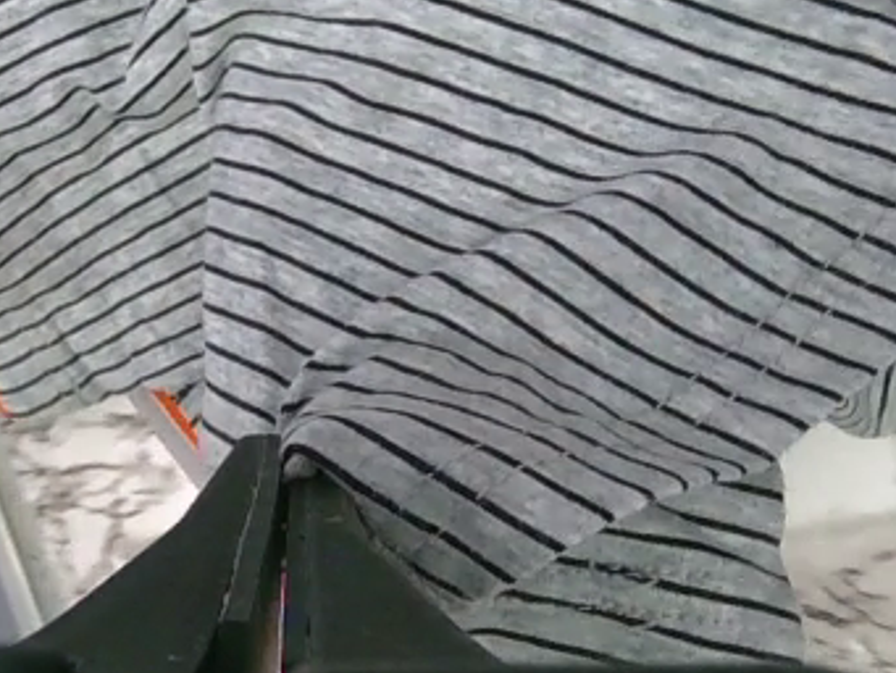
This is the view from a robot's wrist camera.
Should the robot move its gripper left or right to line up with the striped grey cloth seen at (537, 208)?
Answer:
Right
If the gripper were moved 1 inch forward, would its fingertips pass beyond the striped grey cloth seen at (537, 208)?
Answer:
No
